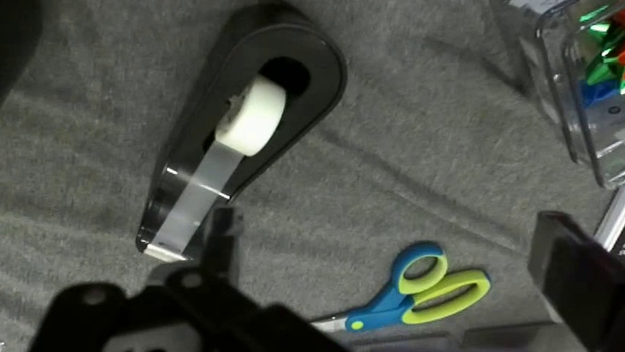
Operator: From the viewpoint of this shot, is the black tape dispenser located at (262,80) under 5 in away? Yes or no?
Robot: No
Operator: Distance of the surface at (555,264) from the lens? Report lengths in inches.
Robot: I'd say 6.0 in.
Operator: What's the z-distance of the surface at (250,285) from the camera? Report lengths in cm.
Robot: The surface at (250,285) sits about 43.5 cm away.
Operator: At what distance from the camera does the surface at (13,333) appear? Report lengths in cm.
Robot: Roughly 41.3 cm.
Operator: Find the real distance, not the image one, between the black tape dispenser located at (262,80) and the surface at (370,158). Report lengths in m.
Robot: 0.125 m or so.
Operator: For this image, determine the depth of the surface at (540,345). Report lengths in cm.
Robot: Around 52.9 cm.
